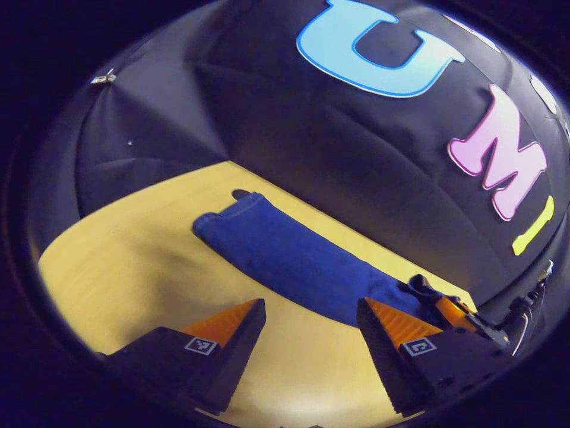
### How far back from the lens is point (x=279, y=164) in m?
0.409 m

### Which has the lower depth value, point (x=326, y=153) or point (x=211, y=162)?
point (x=326, y=153)

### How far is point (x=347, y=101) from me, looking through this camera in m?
0.272 m

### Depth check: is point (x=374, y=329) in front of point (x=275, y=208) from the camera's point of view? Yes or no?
yes

